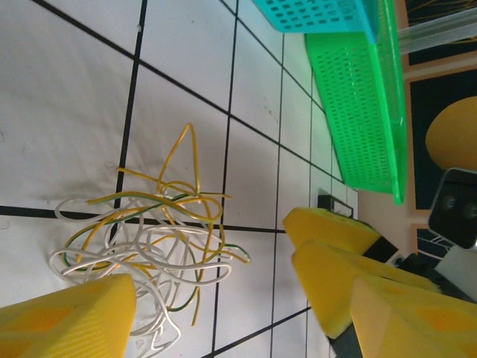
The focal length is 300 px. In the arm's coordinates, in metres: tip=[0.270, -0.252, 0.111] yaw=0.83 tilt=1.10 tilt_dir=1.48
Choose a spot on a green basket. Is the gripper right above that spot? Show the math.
Green basket: pixel (358, 72)
Where the gripper would land: (77, 260)
Error right in the image ≈ 0.326 m
Error up in the image ≈ 0.213 m
Image right, in the arm's axes = (cos(yaw), sin(yaw)) = (cos(0.83), sin(0.83)) = (0.675, 0.738)
Image up, in the arm's axes = (-sin(yaw), cos(yaw)) = (-0.738, 0.675)
Move = error right * image right + error up * image up = 0.326 * (0.675, 0.738) + 0.213 * (-0.738, 0.675) = (0.063, 0.384) m
Target = tip + move = (0.270, -0.252) + (0.063, 0.384) = (0.333, 0.132) m
Length of the move = sqrt(0.063^2 + 0.384^2) = 0.389 m
Lined up (within 0.02 m)? 0.389 >= 0.02, so no
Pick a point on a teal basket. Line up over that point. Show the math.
Teal basket: pixel (305, 16)
Where the gripper would land: (77, 260)
Error right in the image ≈ 0.198 m
Error up in the image ≈ 0.228 m
Image right, in the arm's axes = (cos(yaw), sin(yaw)) = (cos(0.83), sin(0.83)) = (0.675, 0.738)
Image up, in the arm's axes = (-sin(yaw), cos(yaw)) = (-0.738, 0.675)
Move = error right * image right + error up * image up = 0.198 * (0.675, 0.738) + 0.228 * (-0.738, 0.675) = (-0.035, 0.300) m
Target = tip + move = (0.270, -0.252) + (-0.035, 0.300) = (0.235, 0.048) m
Length of the move = sqrt((-0.035)^2 + 0.300^2) = 0.302 m
Lined up before the move (within 0.02 m)? 0.302 >= 0.02, so no
